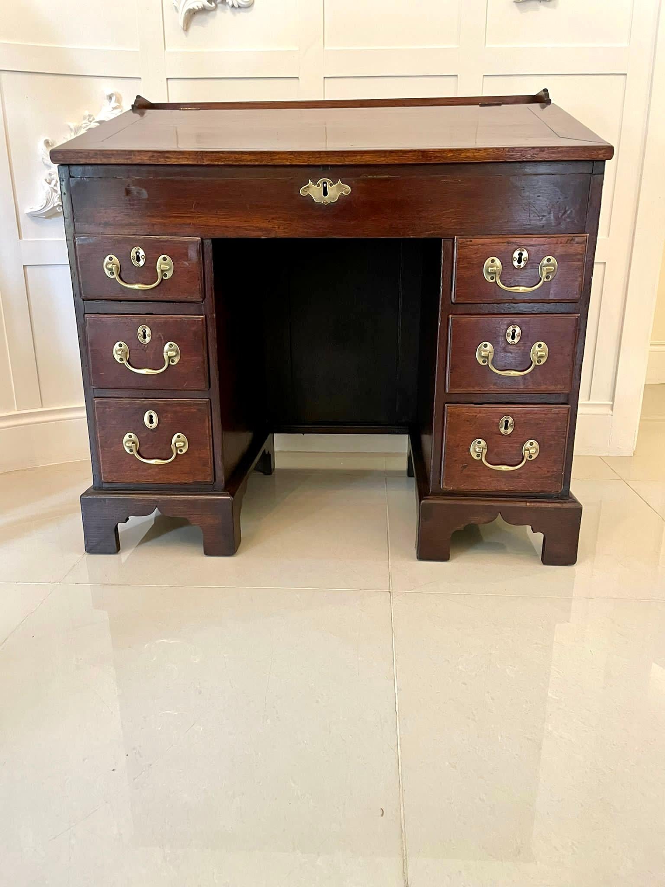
Operator: Could you tell me how far apart the white carved wall ornament near 51,174 and the small drawer near 520,268 really are, in feet?
Robot: about 3.4 ft
Operator: Estimate the distance from the camera to the spot at 402,704. Answer in feet.
Robot: about 4.1 ft
Operator: what depth is the small drawer near 520,268 at
Answer in feet.
Robot: about 4.7 ft
